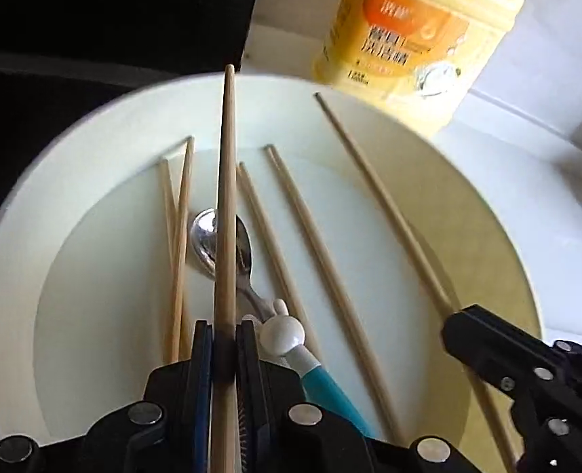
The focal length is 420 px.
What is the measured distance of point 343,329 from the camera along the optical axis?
0.229 meters

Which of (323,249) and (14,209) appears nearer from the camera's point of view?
(14,209)

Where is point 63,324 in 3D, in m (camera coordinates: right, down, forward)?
(-0.111, 0.045, 0.180)

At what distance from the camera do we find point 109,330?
18.7 centimetres

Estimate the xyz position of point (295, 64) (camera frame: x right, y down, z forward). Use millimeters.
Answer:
(8, -167, 383)

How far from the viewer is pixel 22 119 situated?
265 mm

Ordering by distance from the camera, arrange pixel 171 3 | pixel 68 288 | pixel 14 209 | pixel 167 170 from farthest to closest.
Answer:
pixel 171 3 > pixel 167 170 > pixel 68 288 > pixel 14 209

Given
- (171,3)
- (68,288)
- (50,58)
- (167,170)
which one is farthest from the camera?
(50,58)

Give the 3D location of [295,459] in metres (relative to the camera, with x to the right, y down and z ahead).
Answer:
(0.002, 0.042, 0.071)

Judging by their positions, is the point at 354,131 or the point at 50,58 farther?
the point at 50,58

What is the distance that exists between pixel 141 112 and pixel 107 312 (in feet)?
0.358

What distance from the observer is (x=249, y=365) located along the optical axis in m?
0.095

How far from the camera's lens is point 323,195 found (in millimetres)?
276

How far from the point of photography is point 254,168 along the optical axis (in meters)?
0.269

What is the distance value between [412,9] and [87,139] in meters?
0.235

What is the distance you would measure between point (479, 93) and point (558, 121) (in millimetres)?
133

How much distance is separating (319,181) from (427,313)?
0.372ft

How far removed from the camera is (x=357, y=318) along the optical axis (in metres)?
0.232

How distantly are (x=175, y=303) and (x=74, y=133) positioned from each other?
0.325 feet

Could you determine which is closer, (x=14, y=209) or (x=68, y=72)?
(x=14, y=209)

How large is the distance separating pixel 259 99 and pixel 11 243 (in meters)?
0.167

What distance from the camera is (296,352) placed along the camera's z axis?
0.198 m

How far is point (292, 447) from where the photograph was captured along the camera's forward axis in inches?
2.89
